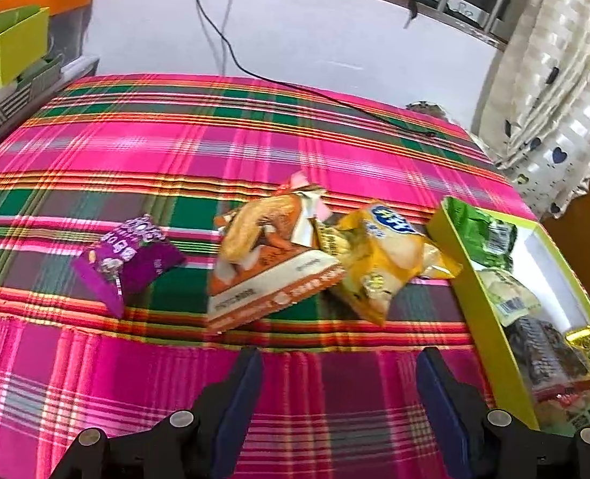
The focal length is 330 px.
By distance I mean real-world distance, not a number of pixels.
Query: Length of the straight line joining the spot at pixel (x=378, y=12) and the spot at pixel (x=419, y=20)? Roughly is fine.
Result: 100 millimeters
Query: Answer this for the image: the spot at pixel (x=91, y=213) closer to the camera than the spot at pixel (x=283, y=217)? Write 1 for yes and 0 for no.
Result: 0
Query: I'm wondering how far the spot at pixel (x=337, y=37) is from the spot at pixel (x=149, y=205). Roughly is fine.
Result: 621 millimeters
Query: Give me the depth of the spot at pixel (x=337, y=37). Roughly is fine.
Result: 653 millimeters
